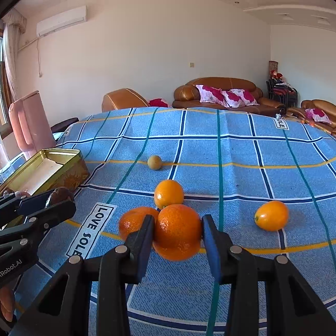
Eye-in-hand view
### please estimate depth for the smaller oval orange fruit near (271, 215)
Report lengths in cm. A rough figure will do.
14 centimetres from the camera.

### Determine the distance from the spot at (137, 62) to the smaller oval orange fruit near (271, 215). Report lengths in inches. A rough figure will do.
I get 105 inches.

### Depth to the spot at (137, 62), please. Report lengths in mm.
The camera is 2071 millimetres from the spot at (137, 62).

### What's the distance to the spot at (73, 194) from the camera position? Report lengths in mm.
The camera is 141 millimetres from the spot at (73, 194).

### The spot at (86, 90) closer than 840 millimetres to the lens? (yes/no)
No

